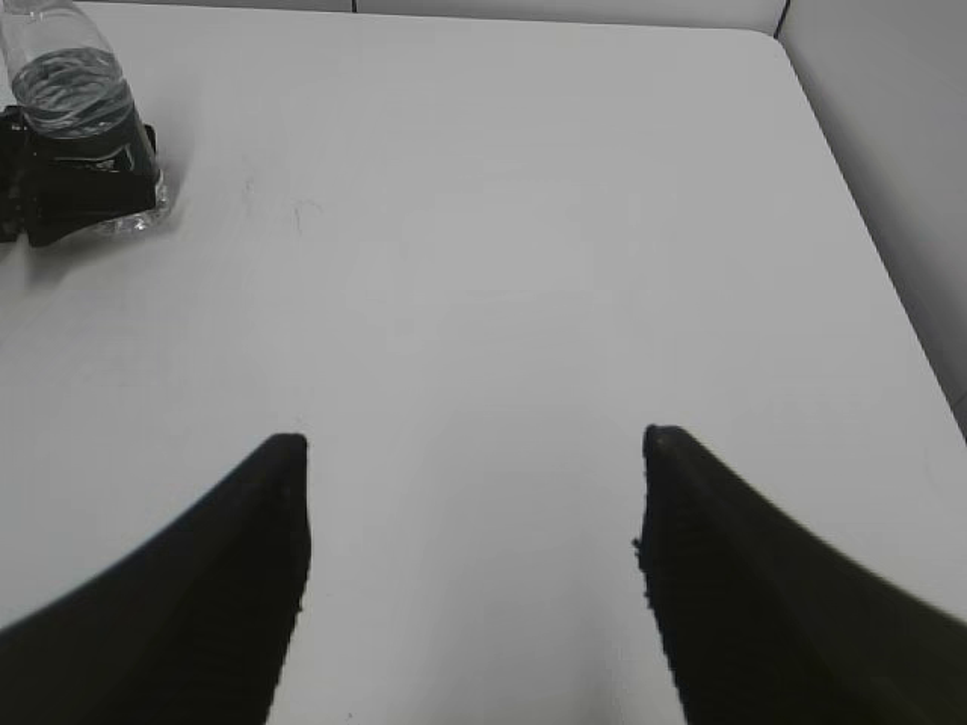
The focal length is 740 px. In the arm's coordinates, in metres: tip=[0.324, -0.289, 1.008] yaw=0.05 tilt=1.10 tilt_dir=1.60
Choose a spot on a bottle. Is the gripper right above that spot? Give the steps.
Bottle: at (73, 85)
Where the gripper would land: below the picture
Offset right in the picture ≈ -0.211 m
Offset up in the picture ≈ 0.311 m
Picture right, in the arm's axes = (cos(yaw), sin(yaw)) = (cos(0.05), sin(0.05)) = (0.999, 0.050)
Picture up, in the arm's axes = (-sin(yaw), cos(yaw)) = (-0.050, 0.999)
Move = offset right × picture right + offset up × picture up = -0.211 × (0.999, 0.050) + 0.311 × (-0.050, 0.999) = (-0.226, 0.300) m
Target = tip + move = (0.324, -0.289) + (-0.226, 0.300) = (0.098, 0.011) m
Distance to move = √((-0.226)² + 0.300²) = 0.376 m
Lined up (within 0.02 m)? 0.376 ≥ 0.02, so no
